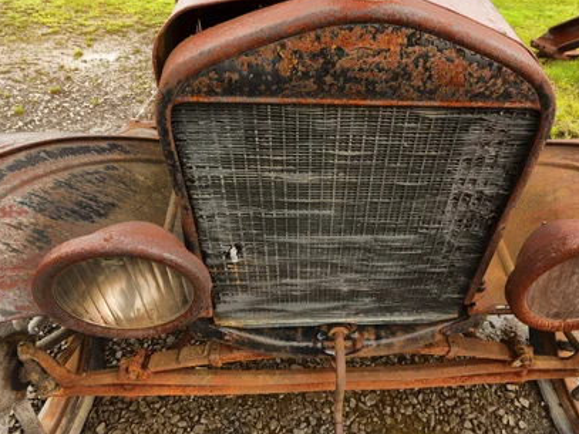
camera-to-radiator shell at [354, 94] distance (millimetres) = 743
